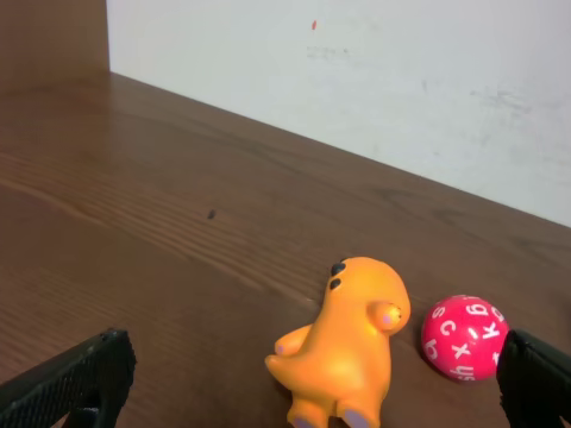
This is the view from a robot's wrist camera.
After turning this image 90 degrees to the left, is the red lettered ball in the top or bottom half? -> top
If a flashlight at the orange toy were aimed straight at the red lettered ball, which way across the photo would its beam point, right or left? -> right
